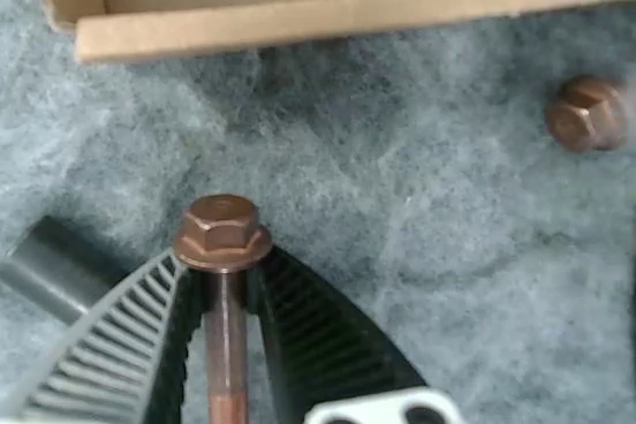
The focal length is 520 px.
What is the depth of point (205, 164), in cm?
12.2
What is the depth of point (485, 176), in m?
0.127
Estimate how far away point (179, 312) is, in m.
0.100
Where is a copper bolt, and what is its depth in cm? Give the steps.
Position in the image: (585, 119)
Opposite edges: (587, 77), (587, 150)
Size in pixels = 150 - 77 = 73 px
True size ~ 1.7 cm
Depth = focal length * true size / size in pixels = 520 * 1.7 / 73 = 12.1 cm
